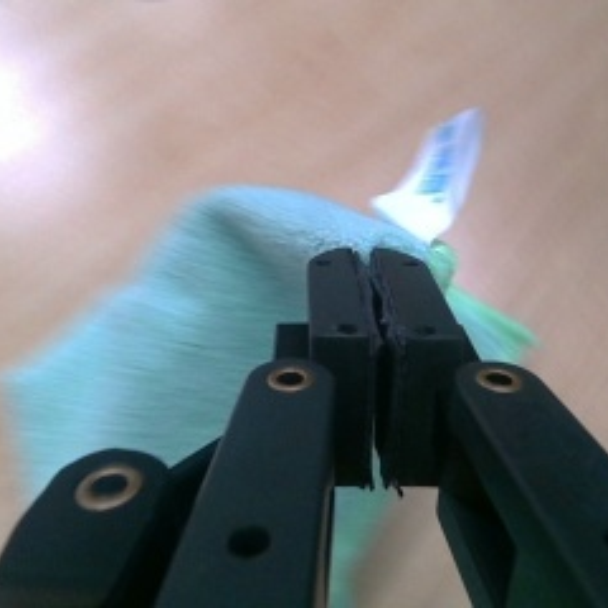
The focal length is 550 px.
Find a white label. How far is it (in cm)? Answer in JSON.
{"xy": [439, 173], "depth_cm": 26.0}
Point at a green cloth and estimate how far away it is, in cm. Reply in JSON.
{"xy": [196, 305], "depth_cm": 21.6}
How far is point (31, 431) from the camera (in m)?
0.192
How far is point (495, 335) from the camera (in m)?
0.214
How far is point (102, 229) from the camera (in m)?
0.238
